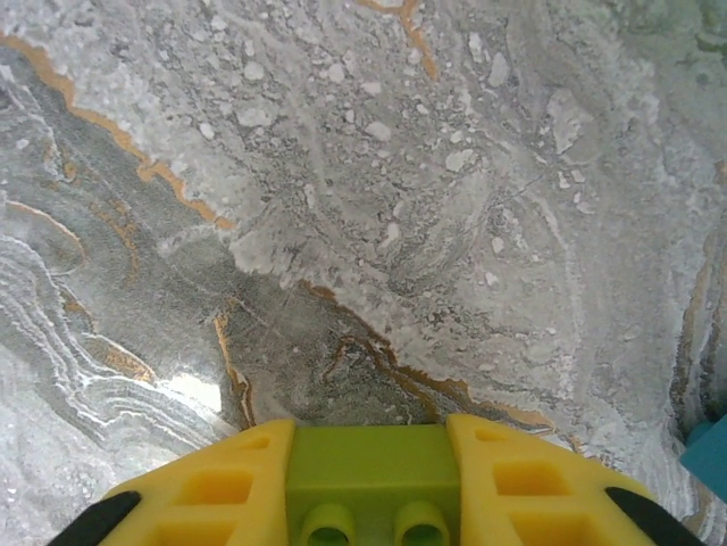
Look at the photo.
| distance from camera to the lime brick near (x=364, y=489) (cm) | 7.4 |
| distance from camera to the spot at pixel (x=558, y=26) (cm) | 7.8 |
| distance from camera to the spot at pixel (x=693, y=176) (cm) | 8.5 |
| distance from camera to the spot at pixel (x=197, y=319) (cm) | 8.8 |
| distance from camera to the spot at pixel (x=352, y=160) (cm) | 8.2 |
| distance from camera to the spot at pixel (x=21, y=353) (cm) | 8.9 |
